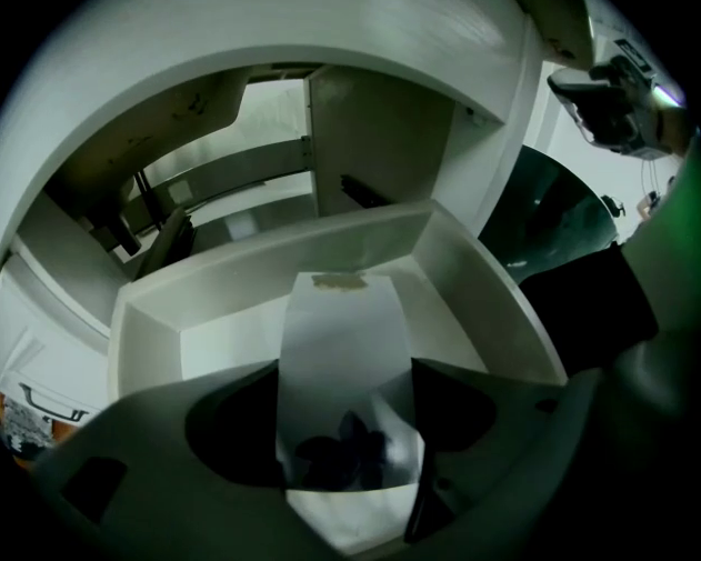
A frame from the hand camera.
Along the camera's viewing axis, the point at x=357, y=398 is 0.074 meters out.
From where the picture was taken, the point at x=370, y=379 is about 0.079 meters away.
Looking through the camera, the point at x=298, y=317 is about 0.095 meters away.
